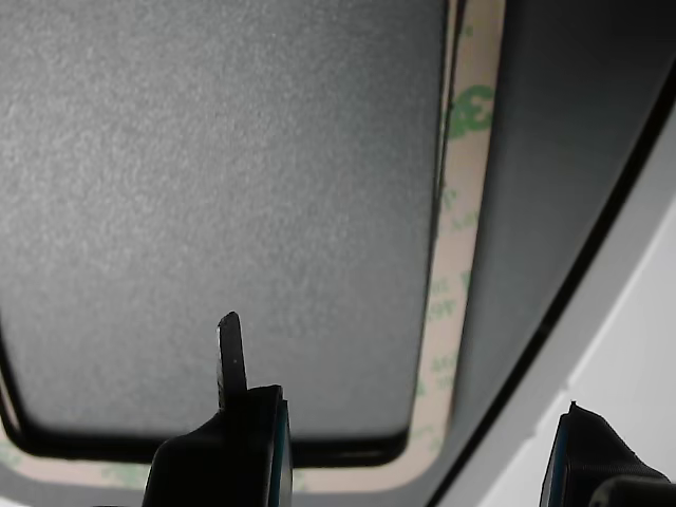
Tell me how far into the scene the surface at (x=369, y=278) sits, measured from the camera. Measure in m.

0.208 metres

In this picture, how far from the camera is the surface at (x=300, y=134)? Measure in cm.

18.6 centimetres

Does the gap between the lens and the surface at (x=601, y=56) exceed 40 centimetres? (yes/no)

no

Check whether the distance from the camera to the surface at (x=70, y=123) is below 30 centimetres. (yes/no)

yes

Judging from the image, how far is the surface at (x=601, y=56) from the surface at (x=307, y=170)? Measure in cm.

8.7 centimetres

